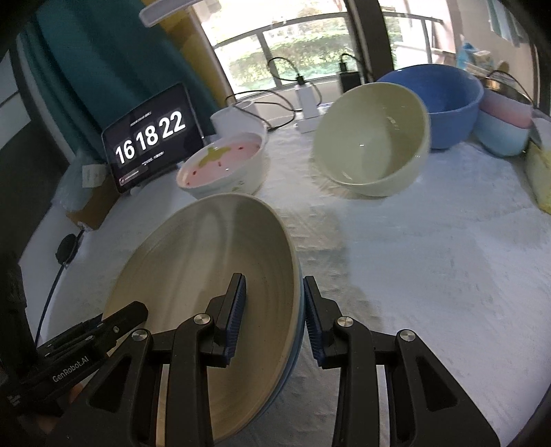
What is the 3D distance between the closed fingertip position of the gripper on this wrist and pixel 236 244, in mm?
49

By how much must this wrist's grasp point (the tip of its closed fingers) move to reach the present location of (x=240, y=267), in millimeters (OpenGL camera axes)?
(-25, 6, -22)

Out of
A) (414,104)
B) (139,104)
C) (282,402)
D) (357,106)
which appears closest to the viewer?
(282,402)

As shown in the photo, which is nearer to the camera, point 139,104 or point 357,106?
point 357,106

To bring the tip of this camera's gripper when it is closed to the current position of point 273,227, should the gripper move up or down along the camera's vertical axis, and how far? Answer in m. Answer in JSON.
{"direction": "up", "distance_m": 0.035}

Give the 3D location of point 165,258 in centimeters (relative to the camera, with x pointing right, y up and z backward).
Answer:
(-10.4, -3.2, -18.4)

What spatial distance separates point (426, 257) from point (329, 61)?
1.93 meters

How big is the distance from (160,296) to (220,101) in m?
0.40

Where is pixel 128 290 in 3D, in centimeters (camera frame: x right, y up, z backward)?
(-14.0, -6.4, -16.3)

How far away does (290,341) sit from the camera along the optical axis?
0.238 ft

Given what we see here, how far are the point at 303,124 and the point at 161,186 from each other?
0.30 metres

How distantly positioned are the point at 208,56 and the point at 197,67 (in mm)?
32

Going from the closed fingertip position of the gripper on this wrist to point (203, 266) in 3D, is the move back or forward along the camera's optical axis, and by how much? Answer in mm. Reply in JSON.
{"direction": "forward", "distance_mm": 42}

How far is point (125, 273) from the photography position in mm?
171

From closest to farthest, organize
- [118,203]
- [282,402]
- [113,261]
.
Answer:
1. [282,402]
2. [113,261]
3. [118,203]

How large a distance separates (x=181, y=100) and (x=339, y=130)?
0.34m

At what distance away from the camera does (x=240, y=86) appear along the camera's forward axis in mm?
1636

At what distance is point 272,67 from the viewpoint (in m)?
1.47

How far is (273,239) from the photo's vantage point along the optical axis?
13.1 centimetres

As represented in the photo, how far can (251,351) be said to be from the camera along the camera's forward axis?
0.351 feet

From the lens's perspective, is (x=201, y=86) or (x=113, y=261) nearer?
(x=113, y=261)

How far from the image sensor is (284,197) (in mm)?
243

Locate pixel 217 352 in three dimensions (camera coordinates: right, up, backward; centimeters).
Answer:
(-2.0, -4.6, -6.5)

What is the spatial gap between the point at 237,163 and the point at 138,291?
21.3 centimetres

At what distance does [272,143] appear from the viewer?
349 mm

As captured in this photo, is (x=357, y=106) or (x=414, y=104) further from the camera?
(x=357, y=106)

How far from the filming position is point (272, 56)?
4.537ft
